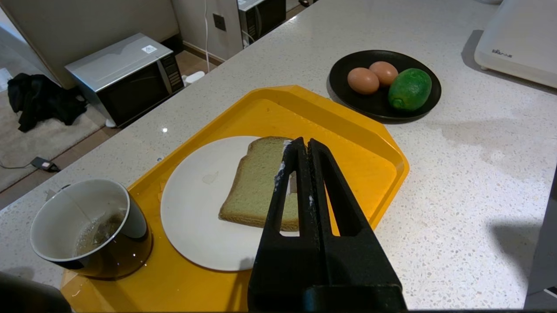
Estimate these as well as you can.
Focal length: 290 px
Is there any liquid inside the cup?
Yes, there is some liquid in the cup.
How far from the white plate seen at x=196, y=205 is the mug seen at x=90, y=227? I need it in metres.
About 0.123 metres.
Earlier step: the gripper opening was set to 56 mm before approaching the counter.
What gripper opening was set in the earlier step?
56 mm
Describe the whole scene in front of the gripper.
A black gripper reaches over a speckled, light-coloured counter, where a yellow tray holds a plate with bread and a cup stands at the left. Beyond the tray is a dark dish with two brown eggs and a green item. In the background, a microwave and a dark heap of fabric sit at a lower level.
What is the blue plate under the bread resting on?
The plate is white; it rests on a yellow tray.
